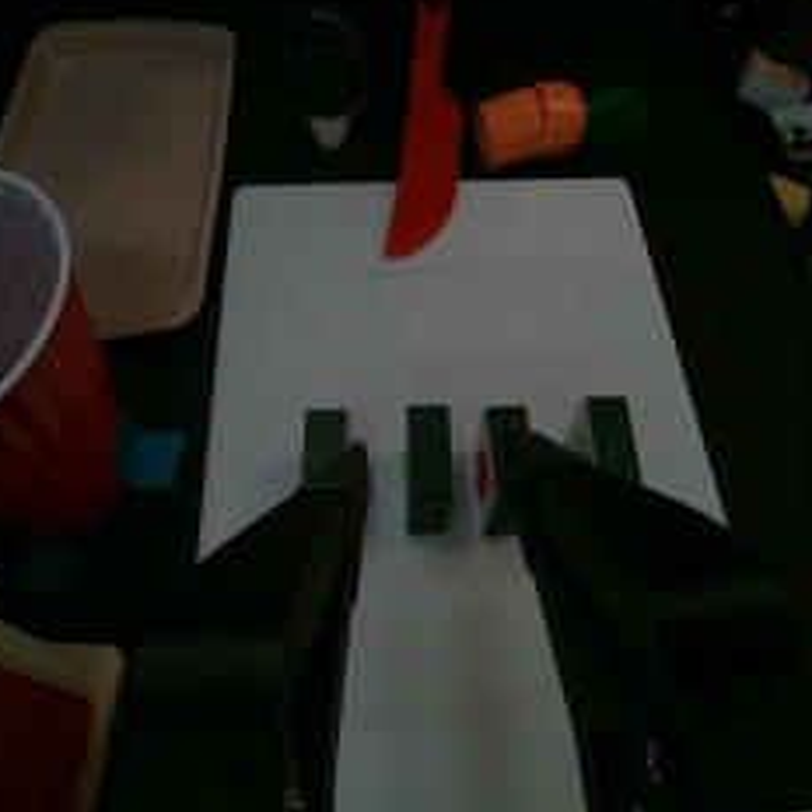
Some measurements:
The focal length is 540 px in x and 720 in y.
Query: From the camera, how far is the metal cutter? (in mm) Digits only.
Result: 376
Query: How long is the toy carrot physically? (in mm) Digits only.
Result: 117
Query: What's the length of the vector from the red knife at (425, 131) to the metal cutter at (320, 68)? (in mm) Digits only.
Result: 87
